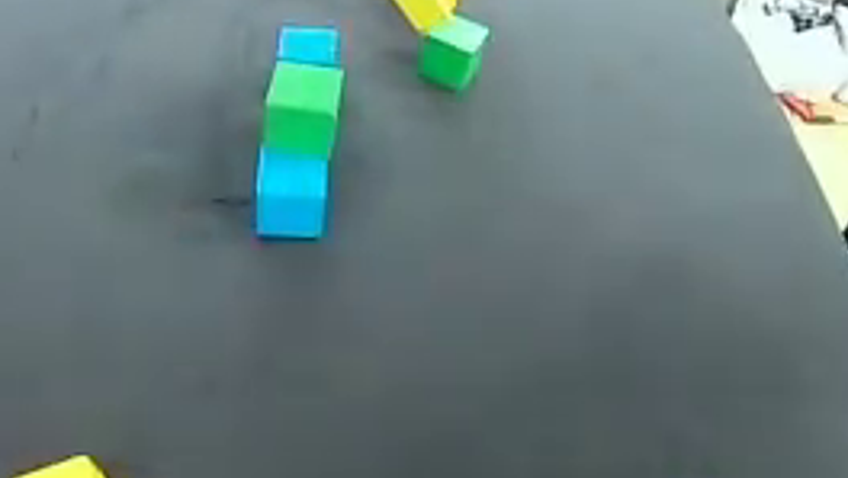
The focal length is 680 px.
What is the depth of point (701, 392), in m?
0.298
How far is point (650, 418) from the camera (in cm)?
28.6
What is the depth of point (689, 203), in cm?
37.0
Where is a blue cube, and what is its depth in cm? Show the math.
Location: (290, 178)
Endpoints: (290, 155), (290, 235)
Size in pixels = 235 - 155 = 80 px
True size: about 3.6 cm
Distance = focal length * true size / size in pixels = 680 * 3.6 / 80 = 30.6 cm
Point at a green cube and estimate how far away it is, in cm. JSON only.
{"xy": [303, 97], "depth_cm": 28.0}
